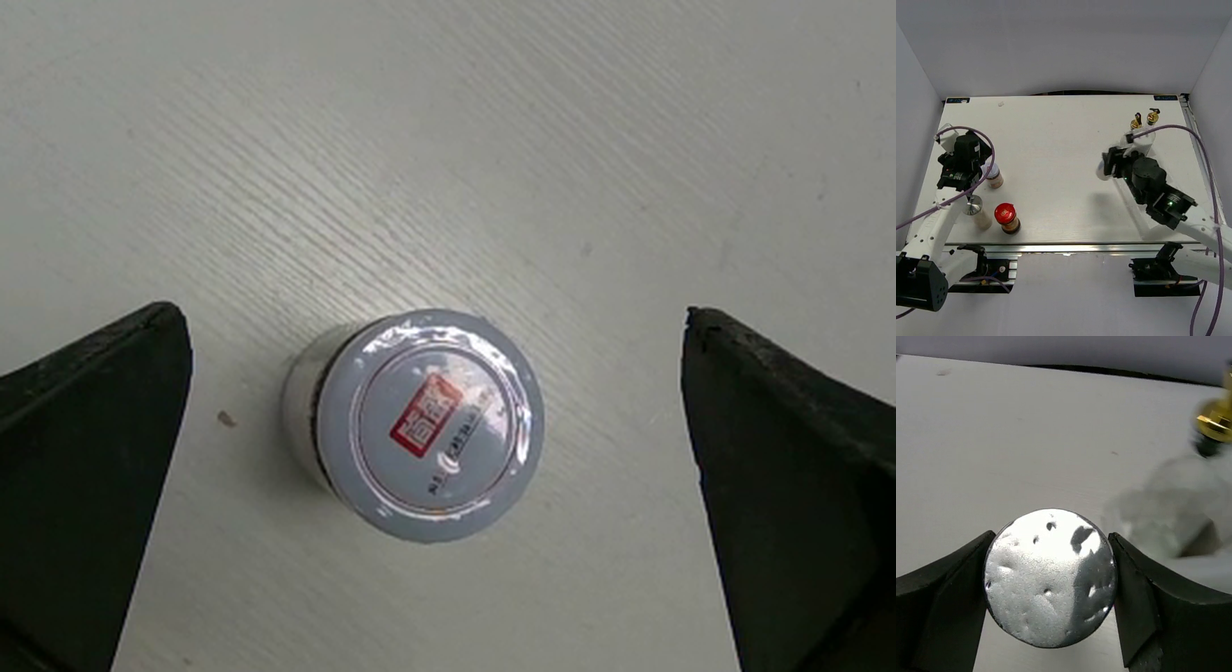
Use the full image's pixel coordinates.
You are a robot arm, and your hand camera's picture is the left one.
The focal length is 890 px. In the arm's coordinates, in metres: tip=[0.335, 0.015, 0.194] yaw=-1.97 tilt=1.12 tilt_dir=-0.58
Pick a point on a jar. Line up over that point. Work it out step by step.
Jar: at (431, 425)
Going straight down, the gripper lands at: (301, 360)
Gap right in the image ≈ 0.028 m
Gap up in the image ≈ -0.017 m
Image right, in the arm's axes = (cos(yaw), sin(yaw)) = (cos(-1.97), sin(-1.97)) = (-0.389, -0.921)
Image up, in the arm's axes = (-sin(yaw), cos(yaw)) = (0.921, -0.389)
Move = gap right * image right + gap up * image up = 0.028 * (-0.389, -0.921) + (-0.017) * (0.921, -0.389) = (-0.027, -0.019) m
Target = tip + move = (0.335, 0.015) + (-0.027, -0.019) = (0.308, -0.004) m
Length of the move = sqrt((-0.027)^2 + (-0.019)^2) = 0.033 m
Already lined up (within 0.02 m)? 0.033 >= 0.02, so no
